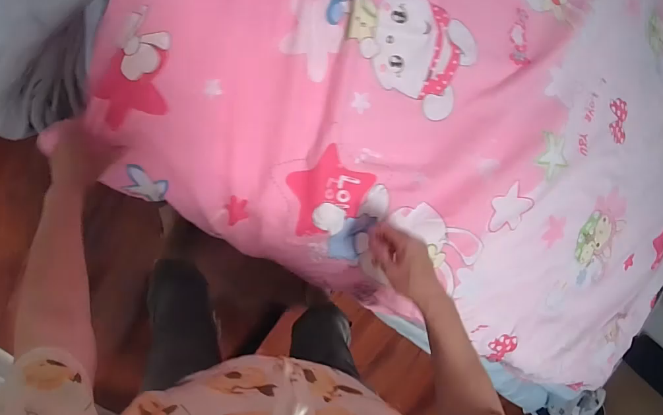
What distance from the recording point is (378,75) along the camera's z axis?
582 mm

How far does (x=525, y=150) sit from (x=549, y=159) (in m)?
0.065

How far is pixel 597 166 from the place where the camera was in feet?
2.449

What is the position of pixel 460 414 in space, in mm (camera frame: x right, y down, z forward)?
(163, 229, 412)

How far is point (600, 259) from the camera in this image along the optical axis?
0.829m

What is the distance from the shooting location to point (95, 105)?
19.11 inches

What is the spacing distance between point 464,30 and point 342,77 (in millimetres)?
227

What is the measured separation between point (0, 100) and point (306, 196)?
53.0cm

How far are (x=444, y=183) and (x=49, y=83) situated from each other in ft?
2.158

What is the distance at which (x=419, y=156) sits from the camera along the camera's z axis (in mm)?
635

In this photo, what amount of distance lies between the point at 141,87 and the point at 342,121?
0.283 m

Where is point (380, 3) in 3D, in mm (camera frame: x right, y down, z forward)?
(87, -295, 544)

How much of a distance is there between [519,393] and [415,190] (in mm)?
929

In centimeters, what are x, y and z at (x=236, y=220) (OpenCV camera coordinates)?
(-14.6, 2.0, 61.3)

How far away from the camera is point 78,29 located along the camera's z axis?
1.572 ft

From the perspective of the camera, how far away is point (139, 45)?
0.435 m

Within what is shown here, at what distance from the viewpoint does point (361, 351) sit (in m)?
1.287

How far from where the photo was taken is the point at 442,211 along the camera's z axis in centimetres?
66.6
